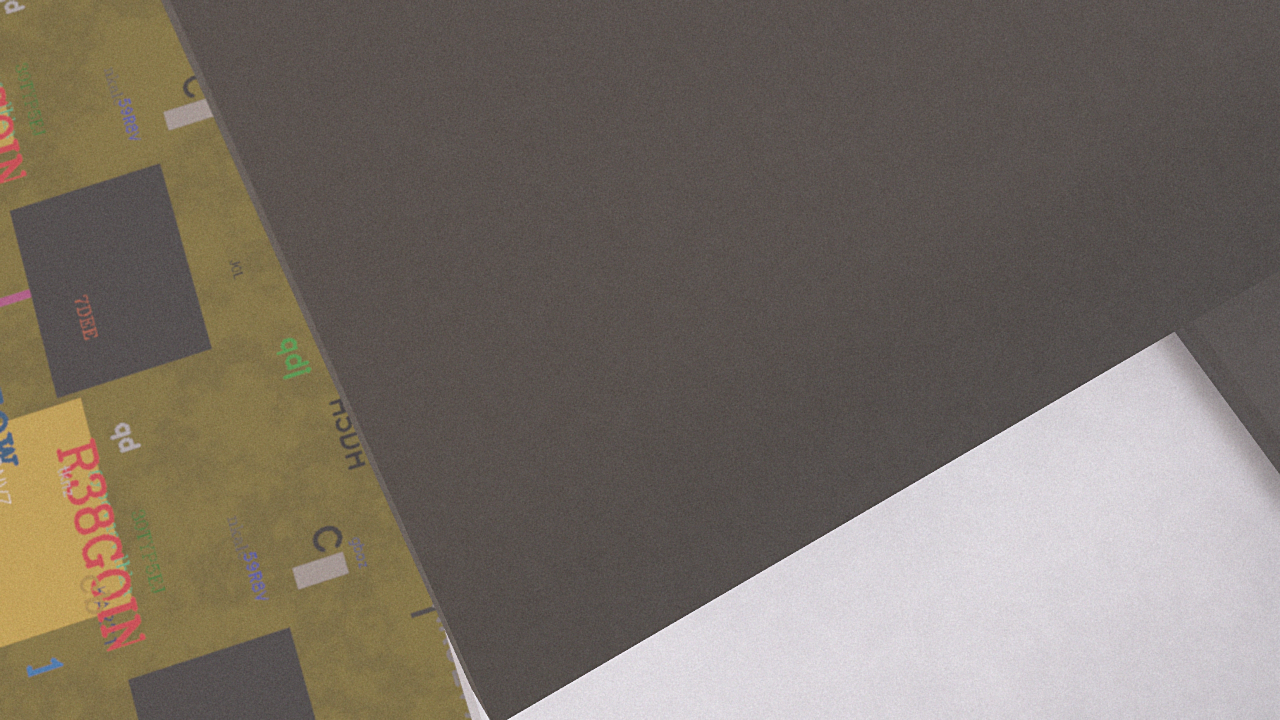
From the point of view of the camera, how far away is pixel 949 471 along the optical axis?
2.002 feet

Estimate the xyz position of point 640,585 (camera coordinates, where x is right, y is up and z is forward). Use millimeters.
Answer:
(0, -37, 481)

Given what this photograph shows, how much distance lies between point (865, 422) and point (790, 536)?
3.5cm

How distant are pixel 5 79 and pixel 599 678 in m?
0.924

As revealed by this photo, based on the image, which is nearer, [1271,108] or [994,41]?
[994,41]

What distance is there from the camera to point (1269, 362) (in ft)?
1.980

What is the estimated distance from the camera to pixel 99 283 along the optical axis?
54.98 inches

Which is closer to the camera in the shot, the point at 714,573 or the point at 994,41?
the point at 994,41

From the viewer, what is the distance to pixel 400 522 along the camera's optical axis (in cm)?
41.5

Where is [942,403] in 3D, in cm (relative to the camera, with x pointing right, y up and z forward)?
(5.1, -0.7, 48.6)

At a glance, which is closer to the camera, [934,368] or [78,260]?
[934,368]

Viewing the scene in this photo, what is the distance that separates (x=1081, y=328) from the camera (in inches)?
19.39

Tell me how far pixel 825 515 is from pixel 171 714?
0.851 meters

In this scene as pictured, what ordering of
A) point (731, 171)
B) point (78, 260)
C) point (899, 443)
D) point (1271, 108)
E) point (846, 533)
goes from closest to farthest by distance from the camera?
point (731, 171), point (1271, 108), point (899, 443), point (846, 533), point (78, 260)

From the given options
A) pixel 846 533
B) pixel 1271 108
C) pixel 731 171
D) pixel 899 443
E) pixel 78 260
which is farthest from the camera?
pixel 78 260

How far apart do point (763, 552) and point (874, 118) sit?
136 millimetres

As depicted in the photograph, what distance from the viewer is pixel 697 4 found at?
1.086 ft

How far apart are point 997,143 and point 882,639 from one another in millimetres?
207

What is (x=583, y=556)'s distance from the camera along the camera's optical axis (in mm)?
456

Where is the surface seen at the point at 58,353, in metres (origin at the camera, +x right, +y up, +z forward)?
(-0.276, 0.003, 1.383)

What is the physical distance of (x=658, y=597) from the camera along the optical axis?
491 mm

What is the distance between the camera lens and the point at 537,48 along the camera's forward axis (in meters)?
0.320

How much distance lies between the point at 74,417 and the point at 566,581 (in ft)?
3.094
